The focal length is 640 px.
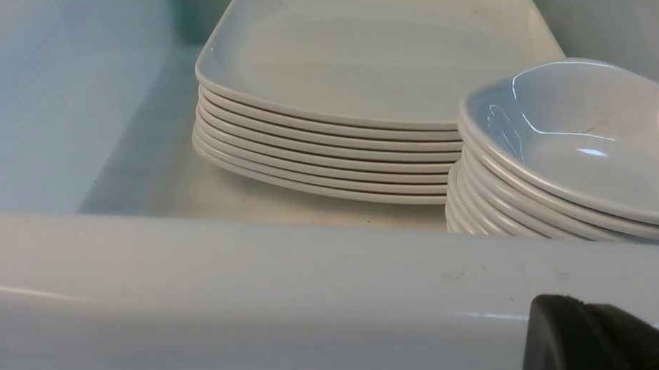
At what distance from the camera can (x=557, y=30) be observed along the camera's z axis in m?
0.535

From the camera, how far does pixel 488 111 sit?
0.974 ft

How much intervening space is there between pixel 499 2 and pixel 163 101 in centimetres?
28.4

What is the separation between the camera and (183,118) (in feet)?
1.624

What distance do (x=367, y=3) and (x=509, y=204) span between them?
12.94 inches

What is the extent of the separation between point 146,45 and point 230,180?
0.168m

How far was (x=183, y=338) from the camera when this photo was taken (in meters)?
0.133

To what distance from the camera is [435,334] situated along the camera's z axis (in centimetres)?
12.9

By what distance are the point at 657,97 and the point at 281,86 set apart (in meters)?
0.229

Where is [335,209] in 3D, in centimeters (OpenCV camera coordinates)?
(0.4, 1.5, 39.8)

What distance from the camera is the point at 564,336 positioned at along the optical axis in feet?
0.281

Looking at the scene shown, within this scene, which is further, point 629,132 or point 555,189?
point 629,132

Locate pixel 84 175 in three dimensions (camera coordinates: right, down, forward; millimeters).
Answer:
(-156, -6, 412)

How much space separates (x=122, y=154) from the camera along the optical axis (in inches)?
17.70

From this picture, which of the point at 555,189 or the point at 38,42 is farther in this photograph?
the point at 38,42

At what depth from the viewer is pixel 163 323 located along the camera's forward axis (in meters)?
0.131

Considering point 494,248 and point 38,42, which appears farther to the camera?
point 38,42

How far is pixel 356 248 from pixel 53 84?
0.945 ft

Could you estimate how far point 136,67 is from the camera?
499mm

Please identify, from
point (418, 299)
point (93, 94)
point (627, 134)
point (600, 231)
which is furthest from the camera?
point (93, 94)

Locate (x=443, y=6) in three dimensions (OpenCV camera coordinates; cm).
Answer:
(9.6, -15.0, 53.6)

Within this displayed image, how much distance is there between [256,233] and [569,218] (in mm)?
137

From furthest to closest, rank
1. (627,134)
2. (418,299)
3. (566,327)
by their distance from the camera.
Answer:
1. (627,134)
2. (418,299)
3. (566,327)
